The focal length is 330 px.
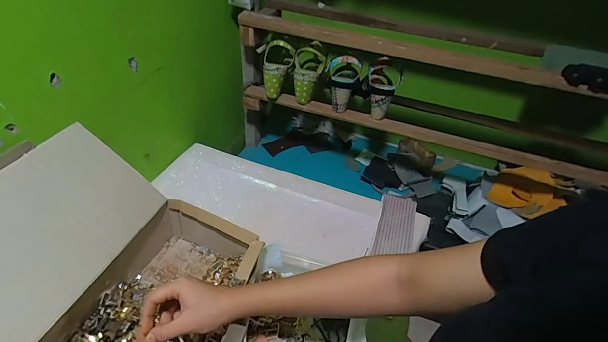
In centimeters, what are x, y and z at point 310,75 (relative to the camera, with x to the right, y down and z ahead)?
(1.5, -24.0, 83.2)

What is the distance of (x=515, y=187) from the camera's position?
93.4 cm

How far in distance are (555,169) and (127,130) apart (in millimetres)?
960

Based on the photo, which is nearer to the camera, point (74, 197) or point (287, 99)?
point (74, 197)

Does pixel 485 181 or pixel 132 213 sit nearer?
pixel 132 213

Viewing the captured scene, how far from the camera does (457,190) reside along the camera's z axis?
101.2cm

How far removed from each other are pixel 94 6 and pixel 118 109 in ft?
0.566

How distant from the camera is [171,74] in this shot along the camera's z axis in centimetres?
75.6

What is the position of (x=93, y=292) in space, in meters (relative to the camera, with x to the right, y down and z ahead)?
(-0.313, 0.180, 0.491)

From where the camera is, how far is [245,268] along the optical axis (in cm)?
50.9

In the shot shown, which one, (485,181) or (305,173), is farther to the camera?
(305,173)

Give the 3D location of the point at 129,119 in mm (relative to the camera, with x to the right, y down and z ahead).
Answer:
(-343, -101, 650)

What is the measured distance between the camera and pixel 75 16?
0.509 metres

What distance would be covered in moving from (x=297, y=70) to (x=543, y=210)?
0.755m

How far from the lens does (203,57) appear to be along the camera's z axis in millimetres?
839

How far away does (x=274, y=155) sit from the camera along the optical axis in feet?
3.701

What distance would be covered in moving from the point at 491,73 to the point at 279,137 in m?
0.677

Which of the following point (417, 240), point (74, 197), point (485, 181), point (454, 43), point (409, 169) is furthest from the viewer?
point (409, 169)

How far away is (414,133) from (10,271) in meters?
0.807

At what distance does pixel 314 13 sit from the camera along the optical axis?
35.47 inches

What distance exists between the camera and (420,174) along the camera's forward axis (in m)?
1.077

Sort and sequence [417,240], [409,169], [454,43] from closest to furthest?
[417,240] → [454,43] → [409,169]

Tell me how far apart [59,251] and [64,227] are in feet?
0.113
